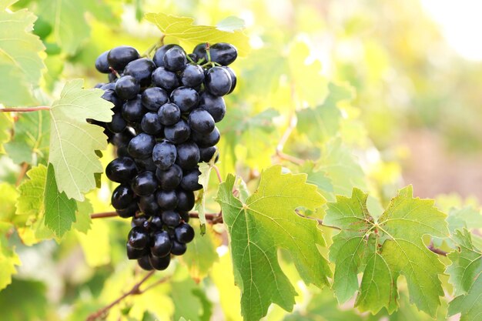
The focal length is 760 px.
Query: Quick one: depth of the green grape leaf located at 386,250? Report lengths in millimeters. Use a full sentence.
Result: The range from the camera to the green grape leaf located at 386,250 is 642 millimeters.
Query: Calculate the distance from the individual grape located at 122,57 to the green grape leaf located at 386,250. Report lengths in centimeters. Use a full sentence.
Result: The real-world distance between the individual grape located at 122,57 and the green grape leaf located at 386,250 is approximately 27.9 centimeters.
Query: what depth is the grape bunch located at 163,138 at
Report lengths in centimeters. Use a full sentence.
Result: The z-distance from the camera to the grape bunch located at 163,138 is 63.1 centimeters.
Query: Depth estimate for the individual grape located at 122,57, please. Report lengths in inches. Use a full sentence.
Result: The estimated depth of the individual grape located at 122,57 from the camera is 25.7 inches.
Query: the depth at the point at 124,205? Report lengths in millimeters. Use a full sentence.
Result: The z-distance from the camera to the point at 124,205 is 641 millimeters.
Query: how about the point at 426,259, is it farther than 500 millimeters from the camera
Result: Yes.
